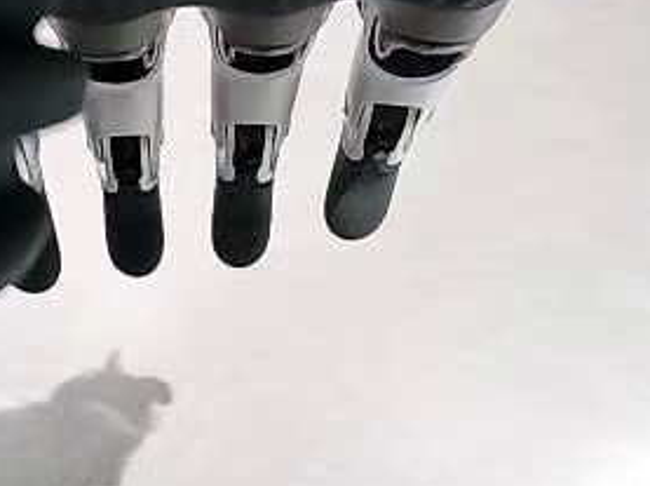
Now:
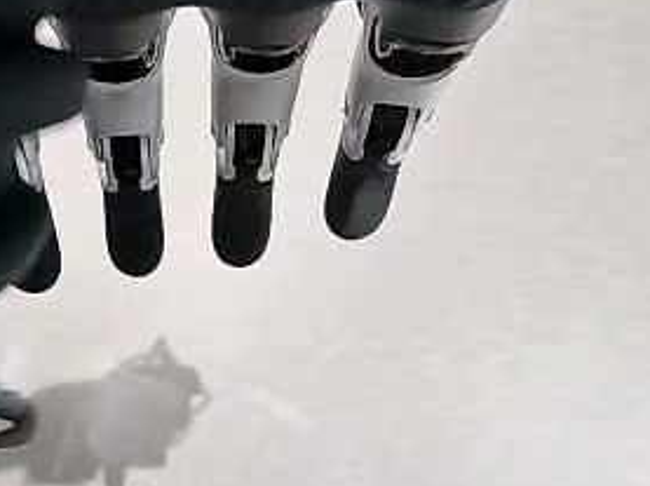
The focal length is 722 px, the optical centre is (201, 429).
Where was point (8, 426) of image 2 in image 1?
out of view
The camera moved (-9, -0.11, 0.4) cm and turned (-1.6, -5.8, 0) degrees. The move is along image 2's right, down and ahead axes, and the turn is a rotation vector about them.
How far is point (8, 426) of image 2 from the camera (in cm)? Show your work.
Match in image 1: out of view, so can't triangulate
Estimated depth ≈ 74.6 cm
